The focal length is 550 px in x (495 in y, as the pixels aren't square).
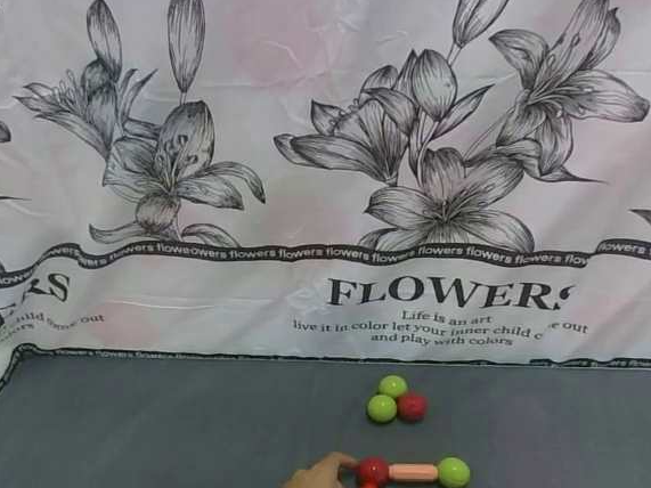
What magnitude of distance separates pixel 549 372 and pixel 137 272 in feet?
1.779

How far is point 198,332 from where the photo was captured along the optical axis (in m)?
0.721

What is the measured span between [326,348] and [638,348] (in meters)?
0.406

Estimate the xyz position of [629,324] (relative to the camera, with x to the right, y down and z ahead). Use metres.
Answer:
(0.380, 0.111, 0.679)

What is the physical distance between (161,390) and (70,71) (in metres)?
0.419

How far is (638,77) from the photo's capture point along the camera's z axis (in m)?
0.504

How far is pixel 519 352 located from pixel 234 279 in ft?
1.246

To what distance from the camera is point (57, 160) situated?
0.561m

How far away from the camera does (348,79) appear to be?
0.509 metres

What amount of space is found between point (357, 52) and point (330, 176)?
0.438ft

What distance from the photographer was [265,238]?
24.15 inches

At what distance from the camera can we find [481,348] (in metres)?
0.703

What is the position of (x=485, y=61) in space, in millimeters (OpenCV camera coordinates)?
(136, -171, 493)

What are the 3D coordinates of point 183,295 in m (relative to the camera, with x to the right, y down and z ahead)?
(-0.174, 0.071, 0.676)

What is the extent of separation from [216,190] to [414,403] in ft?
1.161

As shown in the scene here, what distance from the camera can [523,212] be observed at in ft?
1.932

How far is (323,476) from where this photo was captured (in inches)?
19.83

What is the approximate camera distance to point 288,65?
0.512 metres
